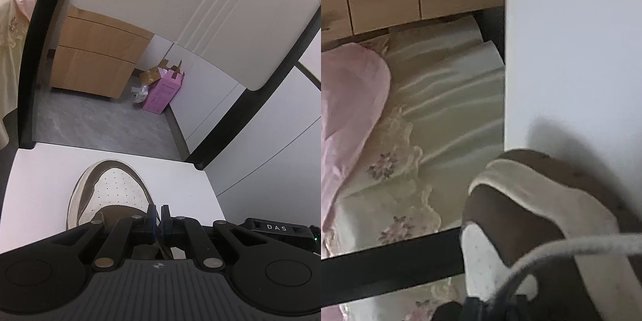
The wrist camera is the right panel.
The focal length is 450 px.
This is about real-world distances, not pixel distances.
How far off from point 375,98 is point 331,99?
0.109 meters

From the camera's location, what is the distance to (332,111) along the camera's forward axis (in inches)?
35.23

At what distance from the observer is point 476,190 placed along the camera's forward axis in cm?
24.1

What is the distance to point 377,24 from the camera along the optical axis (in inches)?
35.23

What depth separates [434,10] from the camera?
3.044 ft

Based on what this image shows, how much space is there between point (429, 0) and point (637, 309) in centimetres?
86.9

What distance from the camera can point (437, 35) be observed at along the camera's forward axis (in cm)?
107.0

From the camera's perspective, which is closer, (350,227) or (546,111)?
(546,111)

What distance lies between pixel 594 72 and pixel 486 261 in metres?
0.099

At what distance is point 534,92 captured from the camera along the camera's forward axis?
246 millimetres

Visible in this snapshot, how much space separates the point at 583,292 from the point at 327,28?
2.748ft

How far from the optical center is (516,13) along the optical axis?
0.786 ft

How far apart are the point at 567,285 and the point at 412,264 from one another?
0.747ft

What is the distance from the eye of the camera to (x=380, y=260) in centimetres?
37.2

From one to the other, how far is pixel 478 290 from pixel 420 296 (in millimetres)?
370

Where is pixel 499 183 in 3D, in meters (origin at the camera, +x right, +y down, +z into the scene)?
(0.009, 0.011, 0.224)

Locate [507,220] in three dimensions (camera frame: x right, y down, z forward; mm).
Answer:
(12, 27, 205)

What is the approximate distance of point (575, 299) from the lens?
15.9 cm

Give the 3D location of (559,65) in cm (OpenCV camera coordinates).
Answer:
(3.6, -4.6, 21.2)
